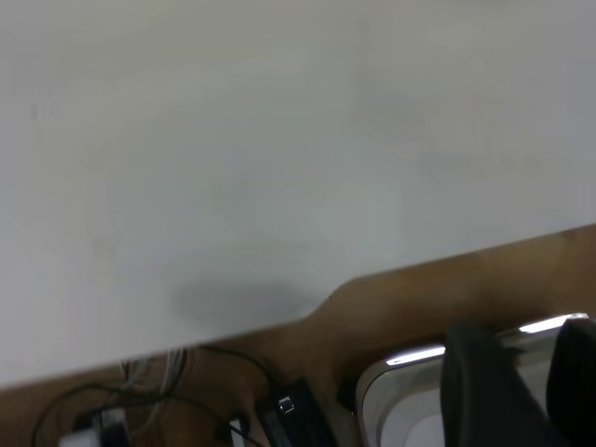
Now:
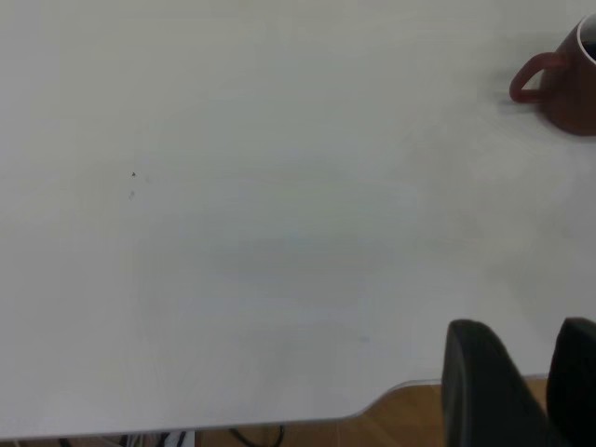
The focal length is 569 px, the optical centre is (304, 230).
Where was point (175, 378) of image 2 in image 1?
[137, 315]
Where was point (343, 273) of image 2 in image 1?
[279, 186]
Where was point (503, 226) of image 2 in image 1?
[432, 109]
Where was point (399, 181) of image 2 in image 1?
[323, 73]
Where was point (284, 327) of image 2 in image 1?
[230, 250]
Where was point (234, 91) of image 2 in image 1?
out of view
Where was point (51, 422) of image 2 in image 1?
[32, 373]
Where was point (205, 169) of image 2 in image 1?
[112, 89]
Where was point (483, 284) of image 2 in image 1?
[415, 175]
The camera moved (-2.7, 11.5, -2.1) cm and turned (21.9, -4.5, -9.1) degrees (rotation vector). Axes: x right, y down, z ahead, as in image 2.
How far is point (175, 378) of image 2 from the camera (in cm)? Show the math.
Same point in image 1: (137, 315)
Lens distortion: small
Corrected for the turn = (137, 315) rotated by (-21.9, 4.5, 9.1) degrees = (135, 529)
Shift in y = 529 - 378 = 151 px
Pixels from centre = 529 - 230 = 299 px
Depth = (focal length * move down - pixels from centre * move ahead) / shift = (569 * 11.5 - 299 * (-2.1)) / 151 = (6543.5 - (-627.9)) / 151 = 7171.4 / 151 = 47.5 cm
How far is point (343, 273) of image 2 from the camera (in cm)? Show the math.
Same point in image 1: (279, 186)
Lens distortion: small
Corrected for the turn = (279, 186) rotated by (-21.9, 4.5, 9.1) degrees = (314, 408)
Shift in y = 408 - 273 = 135 px
Pixels from centre = 408 - 230 = 178 px
Depth = (focal length * move down - pixels from centre * move ahead) / shift = (569 * 11.5 - 178 * (-2.1)) / 135 = (6543.5 - (-373.8)) / 135 = 6917.3 / 135 = 51.2 cm
